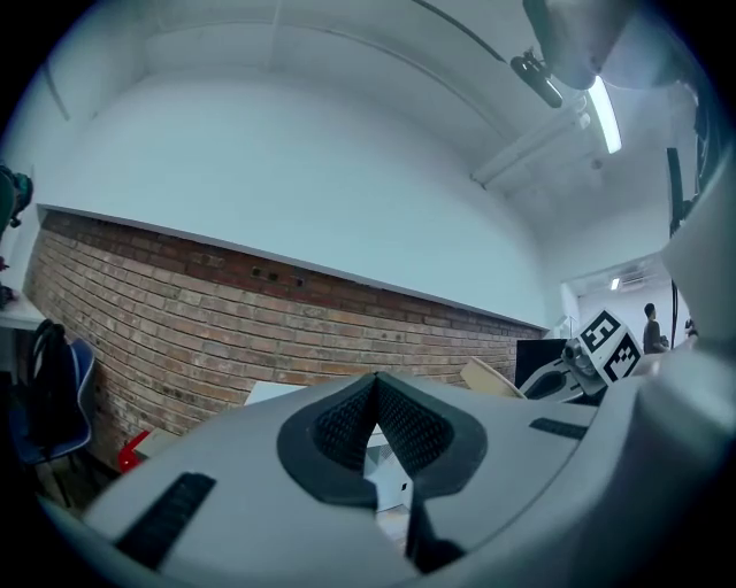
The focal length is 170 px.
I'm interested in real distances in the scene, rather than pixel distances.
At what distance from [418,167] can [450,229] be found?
1.733 feet

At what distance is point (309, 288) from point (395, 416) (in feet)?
2.453

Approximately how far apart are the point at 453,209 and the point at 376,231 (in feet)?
2.469

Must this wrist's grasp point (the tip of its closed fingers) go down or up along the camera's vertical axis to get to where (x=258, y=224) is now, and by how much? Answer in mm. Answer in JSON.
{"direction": "up", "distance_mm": 323}

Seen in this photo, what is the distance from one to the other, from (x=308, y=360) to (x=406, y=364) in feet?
1.680

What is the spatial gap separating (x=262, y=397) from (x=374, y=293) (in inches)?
26.57

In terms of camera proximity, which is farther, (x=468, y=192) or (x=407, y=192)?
(x=468, y=192)

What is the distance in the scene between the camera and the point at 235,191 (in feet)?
1.869

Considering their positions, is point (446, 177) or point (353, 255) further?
point (446, 177)

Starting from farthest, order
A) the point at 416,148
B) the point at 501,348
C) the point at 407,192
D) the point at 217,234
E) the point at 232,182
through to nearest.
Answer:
the point at 501,348
the point at 416,148
the point at 407,192
the point at 232,182
the point at 217,234

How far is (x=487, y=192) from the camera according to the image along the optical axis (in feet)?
5.112

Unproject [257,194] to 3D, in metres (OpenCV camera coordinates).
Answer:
(-0.482, -0.418, 0.609)

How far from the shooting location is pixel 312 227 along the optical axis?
0.687m

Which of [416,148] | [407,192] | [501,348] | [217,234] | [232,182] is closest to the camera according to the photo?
[217,234]

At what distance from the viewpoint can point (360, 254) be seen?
2.484 feet

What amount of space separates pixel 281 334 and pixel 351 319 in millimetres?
324

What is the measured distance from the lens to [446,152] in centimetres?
138.1

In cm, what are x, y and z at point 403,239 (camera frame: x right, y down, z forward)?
(17.3, -27.6, 87.6)

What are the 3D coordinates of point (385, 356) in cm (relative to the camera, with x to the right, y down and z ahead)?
(8.1, 33.1, 85.6)

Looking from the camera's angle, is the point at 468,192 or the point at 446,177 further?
the point at 468,192

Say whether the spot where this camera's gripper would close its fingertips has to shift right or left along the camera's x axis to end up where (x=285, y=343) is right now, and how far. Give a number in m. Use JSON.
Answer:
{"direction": "left", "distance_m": 0.366}

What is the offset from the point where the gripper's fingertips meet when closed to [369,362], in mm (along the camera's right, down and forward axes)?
(-9, 291, 705)

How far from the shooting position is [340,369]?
0.753 meters

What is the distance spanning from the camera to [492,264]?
4.072ft

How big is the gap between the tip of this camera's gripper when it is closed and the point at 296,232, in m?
0.692

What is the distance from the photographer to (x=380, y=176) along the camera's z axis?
0.909m

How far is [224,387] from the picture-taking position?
0.536 m
